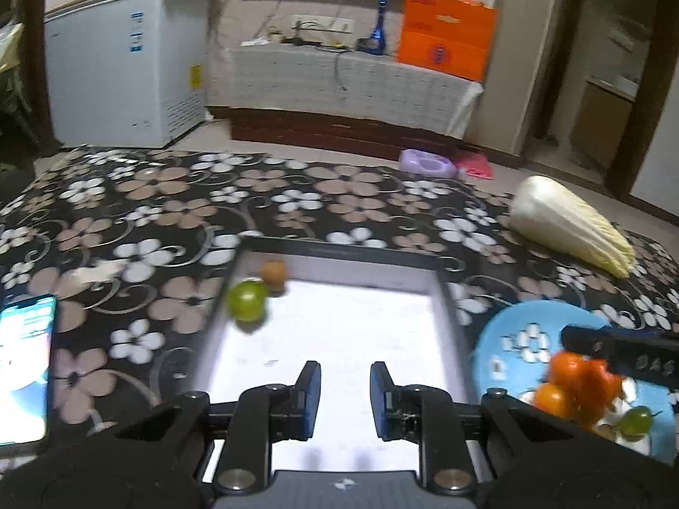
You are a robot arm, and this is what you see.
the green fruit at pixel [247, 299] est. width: 29 mm
